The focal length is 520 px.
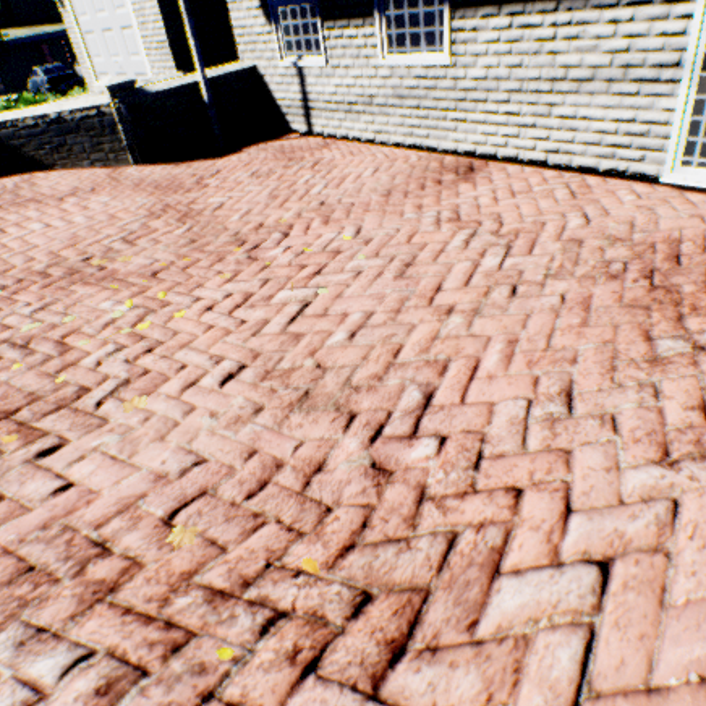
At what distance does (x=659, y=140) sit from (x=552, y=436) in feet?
11.3

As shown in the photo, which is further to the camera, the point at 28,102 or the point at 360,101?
the point at 28,102

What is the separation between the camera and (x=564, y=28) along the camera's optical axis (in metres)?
4.50

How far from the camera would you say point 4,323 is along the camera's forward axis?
3.73 m

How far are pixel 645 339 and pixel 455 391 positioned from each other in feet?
3.84

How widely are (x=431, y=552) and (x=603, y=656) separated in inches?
24.3

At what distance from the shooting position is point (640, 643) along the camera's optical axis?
1871 millimetres

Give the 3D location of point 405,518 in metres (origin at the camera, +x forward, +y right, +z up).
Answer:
(2.29, 0.21, -0.68)

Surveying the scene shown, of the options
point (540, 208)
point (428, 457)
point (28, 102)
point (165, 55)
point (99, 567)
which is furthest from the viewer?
point (28, 102)

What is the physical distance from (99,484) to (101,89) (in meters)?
6.07

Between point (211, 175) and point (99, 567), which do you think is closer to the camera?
point (99, 567)

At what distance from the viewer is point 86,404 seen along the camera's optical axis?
9.74ft

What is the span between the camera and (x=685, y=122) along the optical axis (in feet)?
14.2

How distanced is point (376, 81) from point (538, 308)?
4.31 meters

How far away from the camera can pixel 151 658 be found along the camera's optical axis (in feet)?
6.27

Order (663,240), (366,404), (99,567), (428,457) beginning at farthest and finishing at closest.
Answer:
(663,240), (366,404), (428,457), (99,567)

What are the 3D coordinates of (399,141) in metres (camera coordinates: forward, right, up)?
(6.49, 0.59, 2.76)

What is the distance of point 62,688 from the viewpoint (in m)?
1.85

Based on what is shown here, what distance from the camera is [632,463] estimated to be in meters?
2.42

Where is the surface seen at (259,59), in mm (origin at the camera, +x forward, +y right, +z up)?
(7483, -1449, 4573)

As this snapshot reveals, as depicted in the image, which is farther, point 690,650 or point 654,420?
point 654,420

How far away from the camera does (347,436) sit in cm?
268

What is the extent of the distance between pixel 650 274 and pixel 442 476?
89.6 inches
